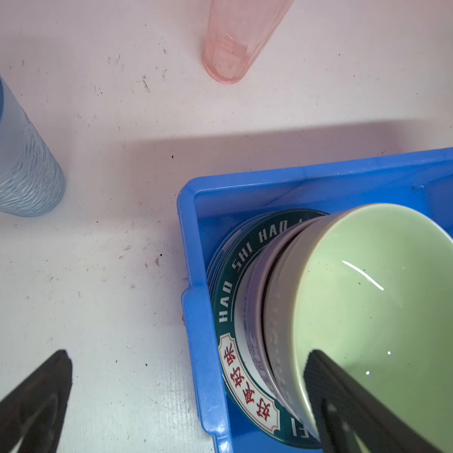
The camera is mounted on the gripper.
With respect to the gripper's fingertips, which is farther: the pale green bowl near 393,299 or the grey bowl near 257,282?
(A) the pale green bowl (B) the grey bowl
A
Select left or right: which side of the lettered dark-rimmed plate near 233,274 is the hand on in the photo?
(A) right (B) left
B
From the pink tumbler near 233,42, in which camera directions and by how much does the pale green bowl near 393,299 lie? Left/right, up/down, forward/back please.
(A) left: 4.7 inches, then down: 9.2 inches, then back: 2.3 inches (B) right: 4.7 inches, then down: 9.2 inches, then back: 2.3 inches (C) left: 4.7 inches, then up: 9.2 inches, then back: 2.3 inches (D) right: 4.7 inches, then up: 9.2 inches, then back: 2.3 inches
B
In the image, to move the pink tumbler near 233,42 to the lettered dark-rimmed plate near 233,274, is the direction down or up?
(A) up (B) down
B
